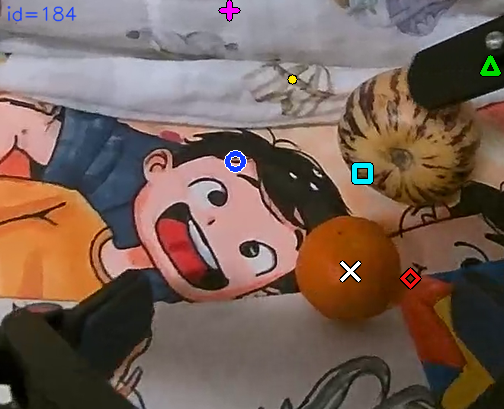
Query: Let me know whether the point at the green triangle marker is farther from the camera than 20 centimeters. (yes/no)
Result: no
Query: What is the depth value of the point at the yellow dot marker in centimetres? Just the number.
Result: 21.8
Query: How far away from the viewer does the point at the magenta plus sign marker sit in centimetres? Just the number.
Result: 20.0
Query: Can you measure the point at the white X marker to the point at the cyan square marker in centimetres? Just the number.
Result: 4.9
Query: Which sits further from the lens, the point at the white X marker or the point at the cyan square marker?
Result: point at the cyan square marker
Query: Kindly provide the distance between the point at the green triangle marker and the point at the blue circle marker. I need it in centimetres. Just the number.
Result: 10.8
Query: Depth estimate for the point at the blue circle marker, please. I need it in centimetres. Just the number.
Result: 21.9
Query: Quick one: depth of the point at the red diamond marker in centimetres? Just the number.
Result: 19.3
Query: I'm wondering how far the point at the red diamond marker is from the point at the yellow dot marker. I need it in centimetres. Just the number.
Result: 8.9
